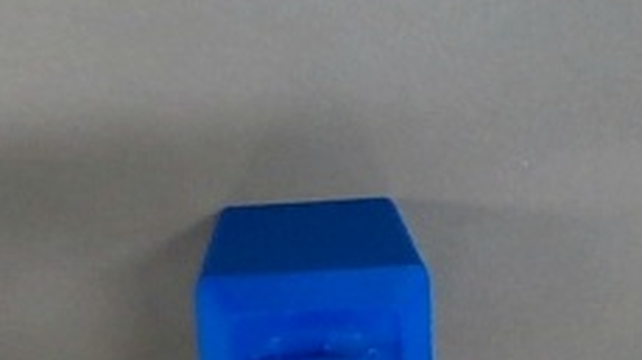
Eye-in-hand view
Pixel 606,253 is zero centimetres above the tabletop.
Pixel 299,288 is six centimetres above the tabletop.
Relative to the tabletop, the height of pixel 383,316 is seven centimetres.
